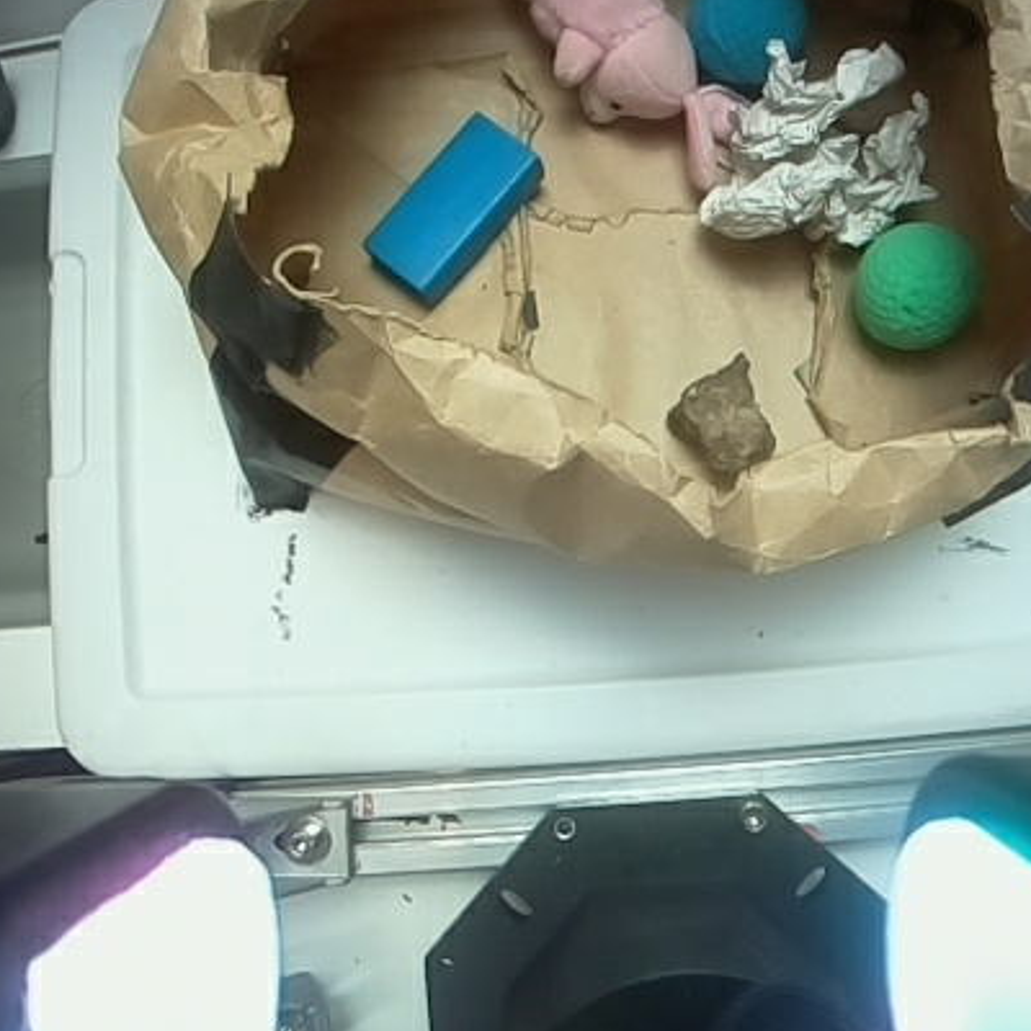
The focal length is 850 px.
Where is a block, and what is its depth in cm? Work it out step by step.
Location: (485, 173)
Opposite edges: (395, 280), (516, 139)
Size in pixels = sqrt((516 - 395)^2 + (280 - 139)^2) = 186 px
Actual size: about 6.3 cm
Depth = focal length * actual size / size in pixels = 850 * 6.3 / 186 = 28.8 cm
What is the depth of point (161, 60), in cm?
19.9
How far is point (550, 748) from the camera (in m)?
0.280
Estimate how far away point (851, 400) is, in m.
0.286
